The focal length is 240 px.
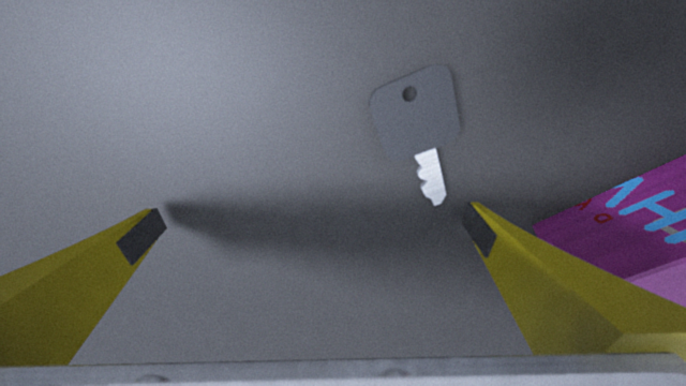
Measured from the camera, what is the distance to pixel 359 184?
83 mm

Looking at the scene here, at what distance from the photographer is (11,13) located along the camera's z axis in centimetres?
5.9

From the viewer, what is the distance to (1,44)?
62 millimetres

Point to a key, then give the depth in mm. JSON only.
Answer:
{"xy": [418, 121], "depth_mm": 69}

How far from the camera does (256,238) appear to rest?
3.74 inches

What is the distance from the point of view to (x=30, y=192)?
0.08 meters

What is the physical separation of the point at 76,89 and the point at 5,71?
0.056 feet

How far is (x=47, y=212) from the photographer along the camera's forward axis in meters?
0.09

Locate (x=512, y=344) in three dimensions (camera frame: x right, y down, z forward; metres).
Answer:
(0.093, 0.083, 0.133)

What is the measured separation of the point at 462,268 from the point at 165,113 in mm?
120

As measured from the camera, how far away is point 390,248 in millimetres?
97

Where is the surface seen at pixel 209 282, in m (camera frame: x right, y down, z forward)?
(-0.059, 0.039, 0.108)

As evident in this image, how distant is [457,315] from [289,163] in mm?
109

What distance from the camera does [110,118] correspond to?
0.235ft
